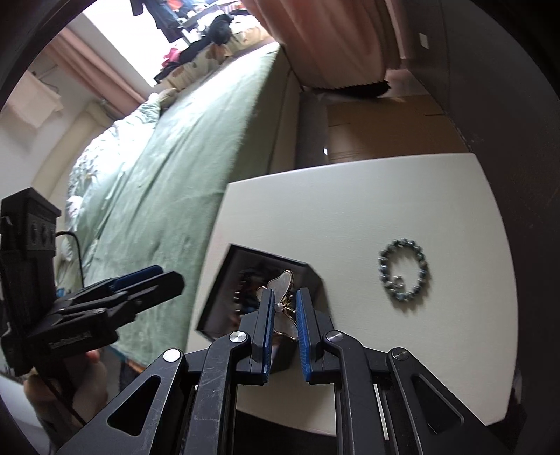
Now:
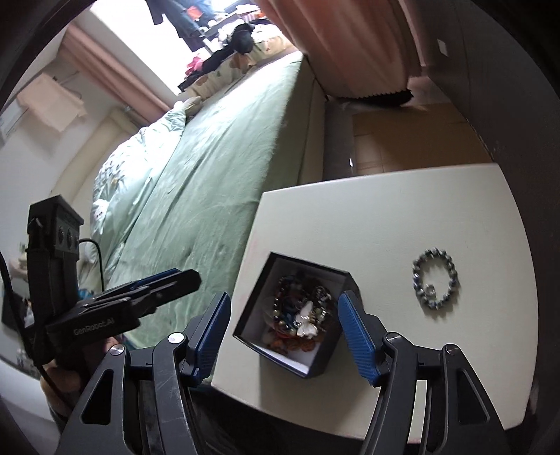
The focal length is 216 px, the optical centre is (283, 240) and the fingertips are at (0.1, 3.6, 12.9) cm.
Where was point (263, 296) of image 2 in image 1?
[224, 289]
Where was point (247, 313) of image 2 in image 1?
[209, 307]
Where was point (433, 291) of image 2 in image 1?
[402, 283]
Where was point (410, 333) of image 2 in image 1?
[377, 326]
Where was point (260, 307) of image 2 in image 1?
[222, 300]
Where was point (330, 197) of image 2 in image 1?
[296, 187]
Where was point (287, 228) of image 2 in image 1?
[250, 219]
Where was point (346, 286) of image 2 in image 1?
[306, 277]
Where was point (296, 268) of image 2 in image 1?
[258, 260]
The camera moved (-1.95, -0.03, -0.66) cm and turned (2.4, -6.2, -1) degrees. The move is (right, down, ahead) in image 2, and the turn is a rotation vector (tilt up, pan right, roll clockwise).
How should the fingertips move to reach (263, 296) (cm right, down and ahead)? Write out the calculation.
Same point in image 1: (224, 289)
Lens distortion: too large to triangulate
Depth by eye ≈ 25.6 cm
Right of the camera ≈ -2.4 cm
Down from the camera ≈ 6.8 cm
Offset = (right, down, depth) - fingertips = (-2.4, 6.8, 25.6) - (0.1, 3.6, 12.9) = (-2.5, 3.2, 12.7) cm
If I closed now, would that point be between the fingertips? no
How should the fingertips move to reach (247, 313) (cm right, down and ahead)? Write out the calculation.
Same point in image 1: (209, 307)
Lens distortion: too large to triangulate
Depth by eye ≈ 24.2 cm
Right of the camera ≈ -4.2 cm
Down from the camera ≈ 8.6 cm
Offset = (right, down, depth) - fingertips = (-4.2, 8.6, 24.2) - (0.1, 3.6, 12.9) = (-4.3, 5.0, 11.3) cm
If I closed now, would that point be between the fingertips? no
